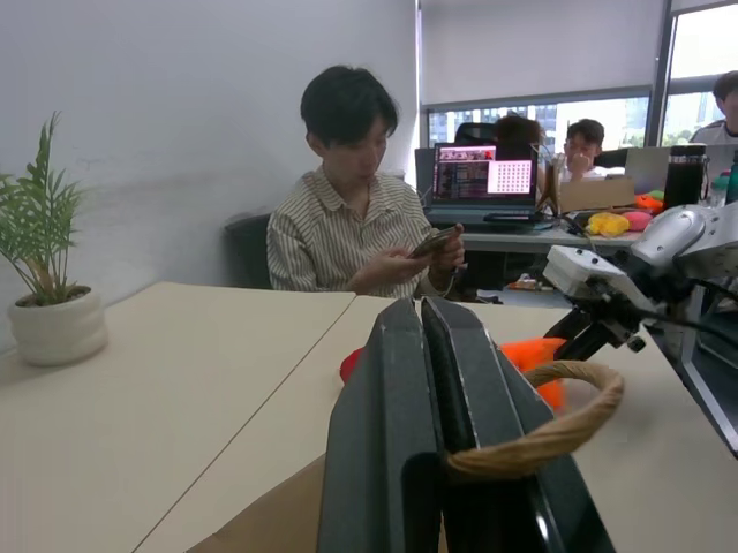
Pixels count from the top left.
Estimate the distance that separates the spot at x=609, y=396 and the spot at x=371, y=189. In centimeters, please. Round it.
Somewhere around 104 cm.
What is the true 3D distance from the spot at x=431, y=305 to the spot at x=679, y=166 (centimeters)? Round it.
About 134 cm.
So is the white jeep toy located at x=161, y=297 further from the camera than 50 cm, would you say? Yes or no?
I can't find the white jeep toy in this picture.
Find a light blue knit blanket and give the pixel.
This photo doesn't show any light blue knit blanket.
